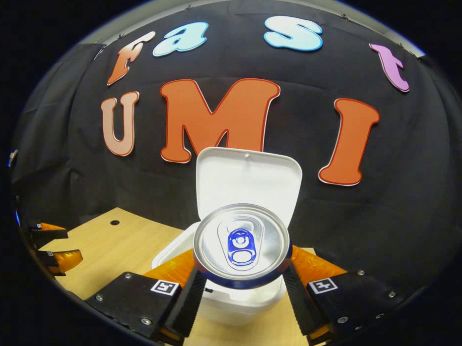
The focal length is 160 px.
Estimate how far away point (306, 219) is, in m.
0.49
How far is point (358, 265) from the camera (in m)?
0.49
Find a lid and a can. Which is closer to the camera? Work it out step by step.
Lid: pixel (243, 176), depth ~ 26.7 cm
Can: pixel (241, 235), depth ~ 8.4 cm
Comparison: 8.4 < 26.7
Closer to the camera: can
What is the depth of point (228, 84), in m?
0.34
